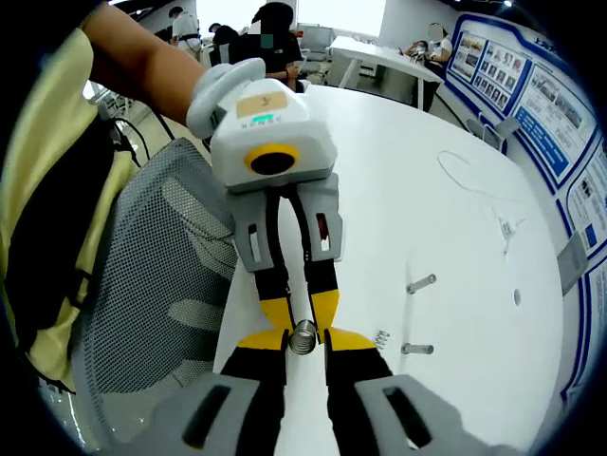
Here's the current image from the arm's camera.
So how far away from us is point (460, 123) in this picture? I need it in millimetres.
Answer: 2178
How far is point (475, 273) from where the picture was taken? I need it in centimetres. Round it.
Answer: 27
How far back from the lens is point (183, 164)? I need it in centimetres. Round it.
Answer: 19
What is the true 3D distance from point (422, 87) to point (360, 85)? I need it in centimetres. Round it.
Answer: 133
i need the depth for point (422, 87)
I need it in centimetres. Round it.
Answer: 131
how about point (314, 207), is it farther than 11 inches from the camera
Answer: no
